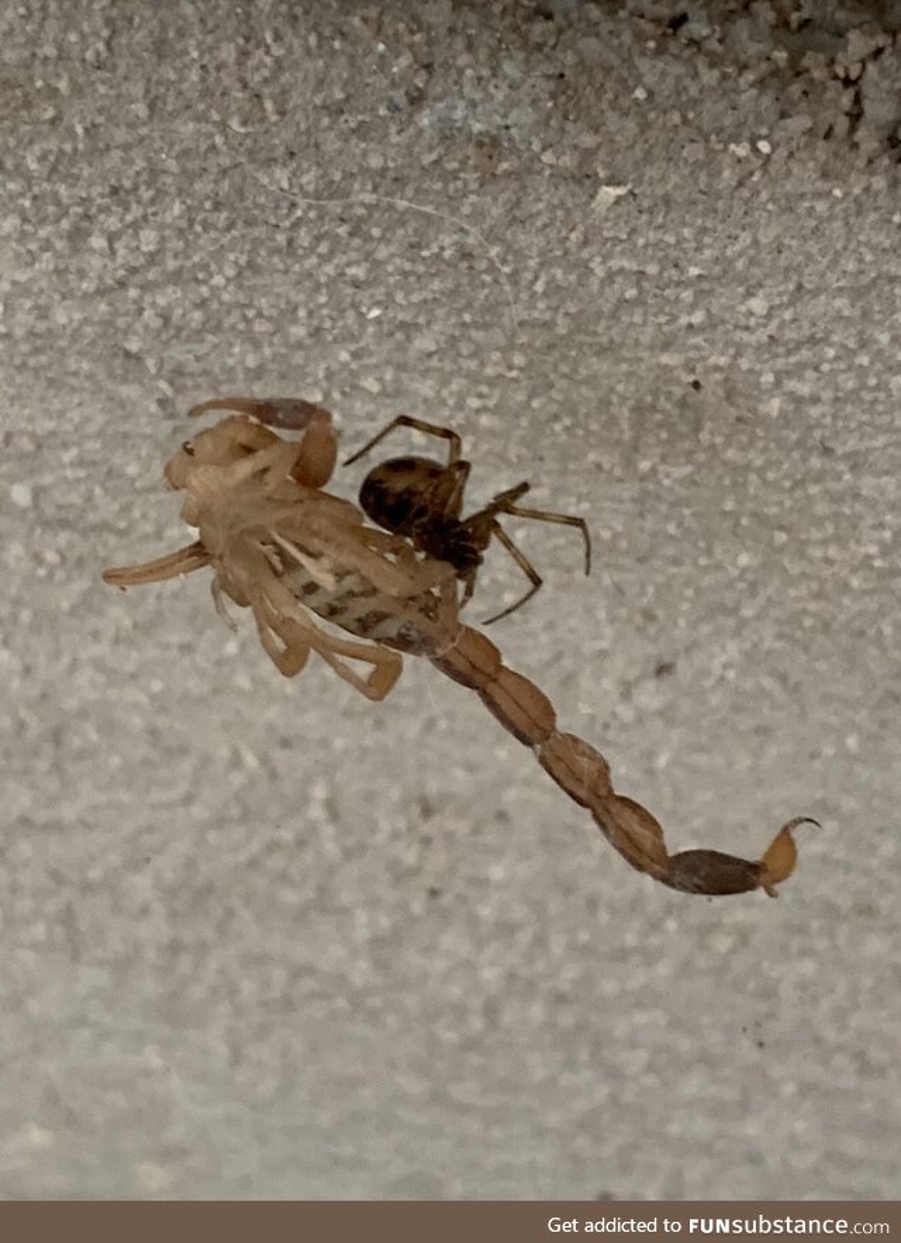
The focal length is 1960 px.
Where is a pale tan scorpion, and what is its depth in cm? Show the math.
Pixel: (390, 611)
Endpoints: (182, 448), (773, 893)
Apparent span = √((773 − 182)² + (893 − 448)²) = 740 px
Physical span ≈ 4.5 cm
Distance from the camera = focal length × physical span ÷ apparent span = 1960 × 4.5 ÷ 740 = 11.9 cm
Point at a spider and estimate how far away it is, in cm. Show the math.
Pixel: (442, 504)
Endpoints: (358, 451), (589, 572)
Apparent span = √((589 − 358)² + (572 − 451)²) = 261 px
Physical span ≈ 1.6 cm
Distance from the camera = focal length × physical span ÷ apparent span = 1960 × 1.6 ÷ 261 = 12.0 cm
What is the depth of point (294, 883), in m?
0.145
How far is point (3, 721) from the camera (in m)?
0.142
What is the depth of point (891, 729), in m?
0.139
